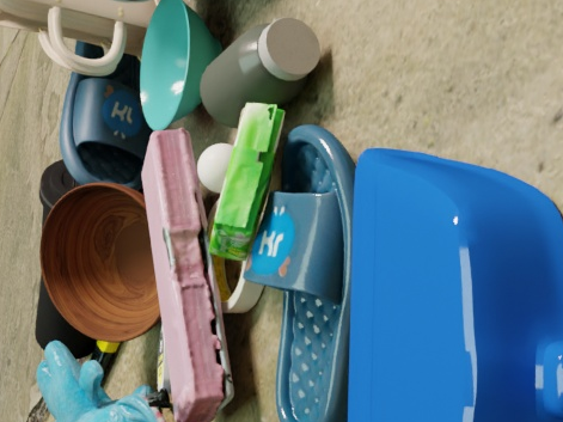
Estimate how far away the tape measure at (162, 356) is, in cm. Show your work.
Edge pixels: (160, 331), (162, 390)
True size parallel to the image plane ≈ 5.2 cm
Apparent size = sqrt((162 - 160)^2 + (390 - 331)^2) = 59 px
Focal length ≈ 1100 px
Depth = focal length * true size / apparent size = 1100 * 5.2 / 59 = 96.9 cm
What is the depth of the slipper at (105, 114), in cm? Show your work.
Edge pixels: (128, 55), (128, 187)
True size parallel to the image plane ≈ 13.1 cm
Apparent size = 187 - 55 = 132 px
Depth = focal length * true size / apparent size = 1100 * 13.1 / 132 = 109.2 cm
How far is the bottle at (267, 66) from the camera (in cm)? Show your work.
Edge pixels: (210, 116), (311, 28)
True size parallel to the image plane ≈ 9.8 cm
Apparent size = sqrt((311 - 210)^2 + (116 - 28)^2) = 134 px
Depth = focal length * true size / apparent size = 1100 * 9.8 / 134 = 80.4 cm
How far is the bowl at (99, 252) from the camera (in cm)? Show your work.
Edge pixels: (99, 182), (99, 340)
True size parallel to the image plane ≈ 14.8 cm
Apparent size = 340 - 182 = 158 px
Depth = focal length * true size / apparent size = 1100 * 14.8 / 158 = 103.0 cm
